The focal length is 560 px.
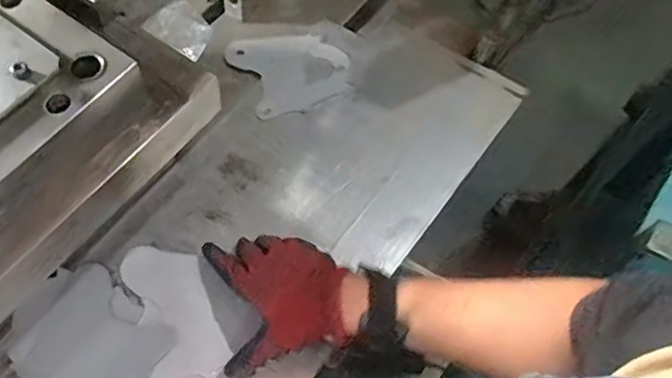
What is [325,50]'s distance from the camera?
2.444 ft

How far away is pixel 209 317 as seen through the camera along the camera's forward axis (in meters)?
0.527

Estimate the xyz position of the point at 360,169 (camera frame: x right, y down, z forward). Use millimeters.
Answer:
(25, -21, 654)

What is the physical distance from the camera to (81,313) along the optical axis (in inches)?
20.13

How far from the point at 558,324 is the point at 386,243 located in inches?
9.10

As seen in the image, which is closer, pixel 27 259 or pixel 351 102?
pixel 27 259

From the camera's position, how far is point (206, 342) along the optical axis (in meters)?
0.516

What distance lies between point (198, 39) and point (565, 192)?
1121mm

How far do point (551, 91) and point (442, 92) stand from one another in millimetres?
1804

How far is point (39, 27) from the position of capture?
462mm

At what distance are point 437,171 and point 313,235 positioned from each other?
0.160 meters

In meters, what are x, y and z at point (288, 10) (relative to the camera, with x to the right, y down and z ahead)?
(-0.067, -0.239, 0.778)

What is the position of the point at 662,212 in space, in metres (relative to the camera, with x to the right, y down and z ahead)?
(0.424, 0.035, 0.838)

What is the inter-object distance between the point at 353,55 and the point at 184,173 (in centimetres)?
26.9

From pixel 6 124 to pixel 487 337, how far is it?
0.395 meters

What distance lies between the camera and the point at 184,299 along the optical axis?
1.747ft

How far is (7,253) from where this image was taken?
417 mm

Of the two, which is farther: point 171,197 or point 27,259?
point 171,197

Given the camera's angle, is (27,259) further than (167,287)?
No

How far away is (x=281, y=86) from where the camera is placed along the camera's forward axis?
2.315 ft

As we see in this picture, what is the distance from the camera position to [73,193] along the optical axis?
0.437 metres

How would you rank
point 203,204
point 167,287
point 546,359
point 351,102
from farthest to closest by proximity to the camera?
point 351,102
point 203,204
point 167,287
point 546,359

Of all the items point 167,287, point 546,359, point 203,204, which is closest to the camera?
point 546,359
